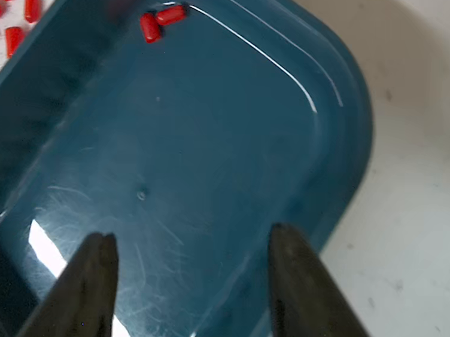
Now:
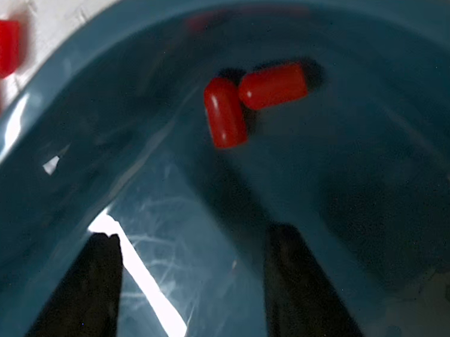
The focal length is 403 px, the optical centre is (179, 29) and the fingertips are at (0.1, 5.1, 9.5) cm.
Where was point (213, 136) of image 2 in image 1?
[145, 38]
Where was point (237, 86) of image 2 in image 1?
[154, 16]
